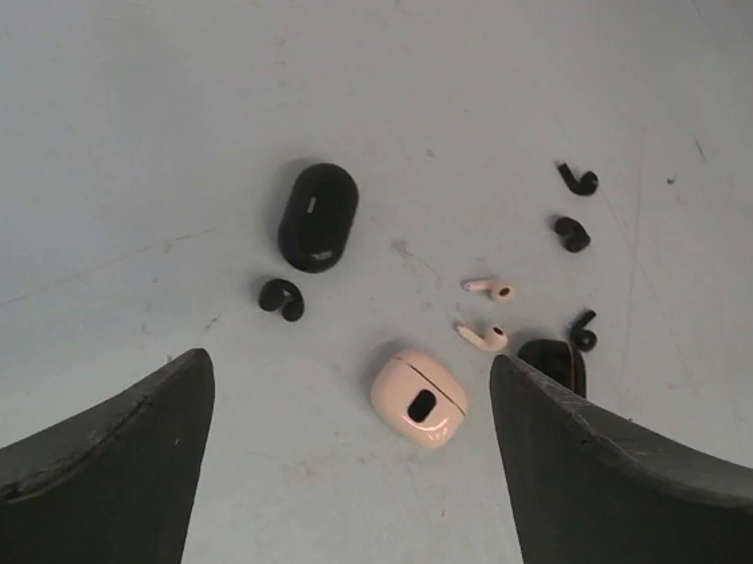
With respect to the gripper tips, the lateral displacement of the curved black earbud at column 585, row 186 is 16.5 cm to the right.
Measured from the camera, the curved black earbud at column 585, row 186 is 40.2 cm away.
